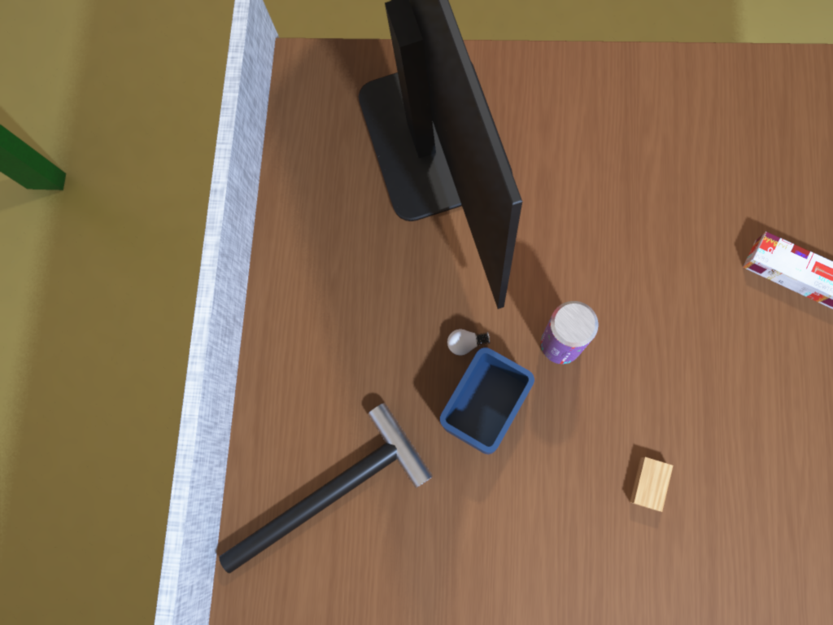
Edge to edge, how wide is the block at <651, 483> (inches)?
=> 1.5 inches.
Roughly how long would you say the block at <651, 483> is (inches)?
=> 2.2 inches.
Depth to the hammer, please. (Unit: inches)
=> 36.0 inches.
